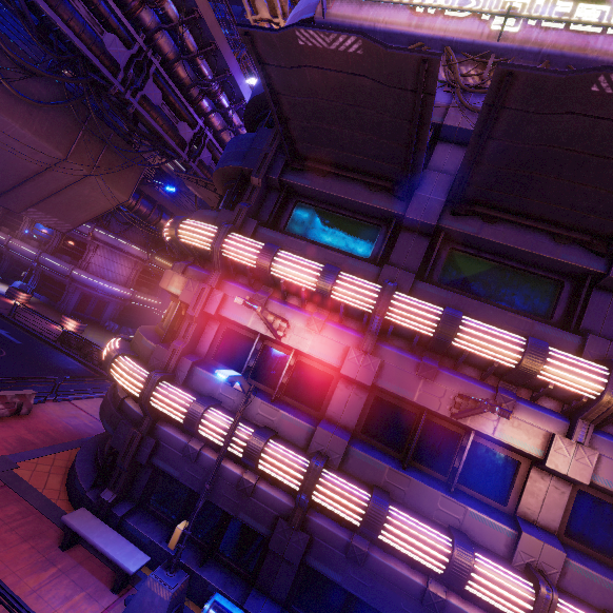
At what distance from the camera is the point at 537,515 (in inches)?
313

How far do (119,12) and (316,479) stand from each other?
60.1 ft

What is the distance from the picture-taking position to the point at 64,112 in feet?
52.1

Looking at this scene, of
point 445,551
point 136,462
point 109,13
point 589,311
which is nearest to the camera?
point 445,551

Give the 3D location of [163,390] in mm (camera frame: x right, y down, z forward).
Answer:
(-3920, 2290, 9315)

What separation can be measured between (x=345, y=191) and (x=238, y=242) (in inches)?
141

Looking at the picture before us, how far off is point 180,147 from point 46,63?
139 ft

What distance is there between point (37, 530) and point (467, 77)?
17158mm

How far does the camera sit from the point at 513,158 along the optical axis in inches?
279

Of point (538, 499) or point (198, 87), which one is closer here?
point (538, 499)

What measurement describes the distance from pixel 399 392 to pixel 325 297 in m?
3.09

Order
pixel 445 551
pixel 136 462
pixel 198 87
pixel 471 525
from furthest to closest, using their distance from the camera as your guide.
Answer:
pixel 198 87
pixel 136 462
pixel 471 525
pixel 445 551

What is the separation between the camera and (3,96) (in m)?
13.7

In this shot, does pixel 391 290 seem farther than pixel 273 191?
No

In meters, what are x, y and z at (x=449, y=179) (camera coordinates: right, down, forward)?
(3.97, -3.54, 9.30)

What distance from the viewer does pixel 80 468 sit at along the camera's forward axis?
11023 millimetres

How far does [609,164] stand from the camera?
20.5 ft

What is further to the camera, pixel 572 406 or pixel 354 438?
pixel 354 438

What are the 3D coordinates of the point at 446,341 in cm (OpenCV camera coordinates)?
(330, 82, 799)

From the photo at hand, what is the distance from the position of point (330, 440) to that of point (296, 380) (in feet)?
6.69

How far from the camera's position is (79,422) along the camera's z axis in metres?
15.1

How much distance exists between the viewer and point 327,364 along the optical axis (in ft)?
31.1

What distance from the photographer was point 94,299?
35.0m
